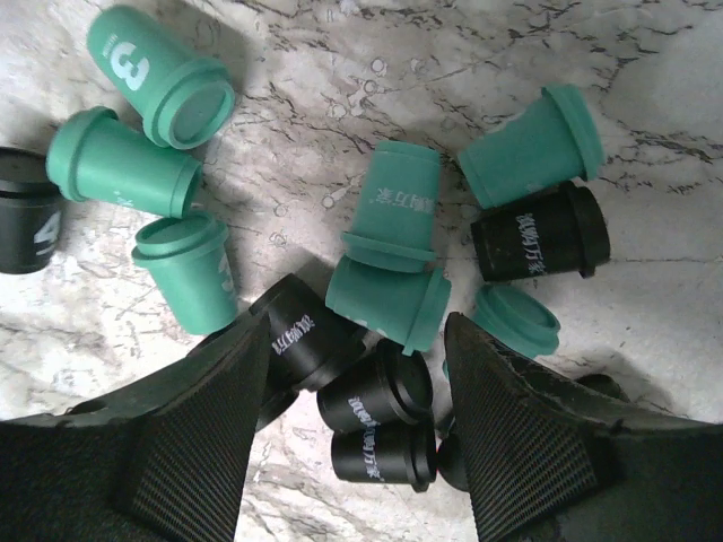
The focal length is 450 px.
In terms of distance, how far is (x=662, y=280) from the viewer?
0.188 m

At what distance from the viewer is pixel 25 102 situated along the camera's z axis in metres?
0.177

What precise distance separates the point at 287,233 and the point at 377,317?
55mm

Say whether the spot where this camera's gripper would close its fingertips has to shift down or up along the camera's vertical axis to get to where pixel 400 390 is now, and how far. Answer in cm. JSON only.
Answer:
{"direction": "down", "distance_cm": 2.7}

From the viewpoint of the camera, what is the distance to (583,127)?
0.138 m

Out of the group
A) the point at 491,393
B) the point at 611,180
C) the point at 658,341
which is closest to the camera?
the point at 491,393

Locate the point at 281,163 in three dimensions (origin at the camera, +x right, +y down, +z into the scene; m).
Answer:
(-0.033, -0.045, 0.180)

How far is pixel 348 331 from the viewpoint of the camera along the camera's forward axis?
17.6 centimetres

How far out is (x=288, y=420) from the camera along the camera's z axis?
0.715 feet

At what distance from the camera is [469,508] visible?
9.06 inches

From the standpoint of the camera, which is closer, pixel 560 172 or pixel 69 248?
pixel 560 172

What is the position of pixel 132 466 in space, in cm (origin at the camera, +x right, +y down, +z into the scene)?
(-3.4, 2.8, 6.4)

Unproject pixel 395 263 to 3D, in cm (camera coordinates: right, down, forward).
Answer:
(1.1, -0.3, 15.9)

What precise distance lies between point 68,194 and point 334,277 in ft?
0.325

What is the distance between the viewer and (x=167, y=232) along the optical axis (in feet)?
0.546

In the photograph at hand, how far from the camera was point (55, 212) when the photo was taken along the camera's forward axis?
0.571 ft

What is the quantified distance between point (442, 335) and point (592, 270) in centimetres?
7.0

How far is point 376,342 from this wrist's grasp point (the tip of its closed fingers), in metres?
0.055

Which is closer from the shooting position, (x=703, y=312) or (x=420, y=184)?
(x=420, y=184)

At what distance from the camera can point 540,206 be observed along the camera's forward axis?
0.158 meters

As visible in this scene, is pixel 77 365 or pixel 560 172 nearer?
pixel 560 172

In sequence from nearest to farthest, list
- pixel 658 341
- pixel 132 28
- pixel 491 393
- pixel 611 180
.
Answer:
pixel 491 393
pixel 132 28
pixel 611 180
pixel 658 341

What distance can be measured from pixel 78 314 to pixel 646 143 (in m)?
0.255

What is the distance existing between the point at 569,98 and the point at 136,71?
140 millimetres

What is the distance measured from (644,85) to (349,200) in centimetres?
12.0

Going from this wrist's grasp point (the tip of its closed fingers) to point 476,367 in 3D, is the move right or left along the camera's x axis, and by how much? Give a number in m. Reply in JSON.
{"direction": "right", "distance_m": 0.033}

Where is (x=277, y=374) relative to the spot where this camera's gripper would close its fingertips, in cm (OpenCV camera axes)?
(-2.8, 2.1, 2.4)
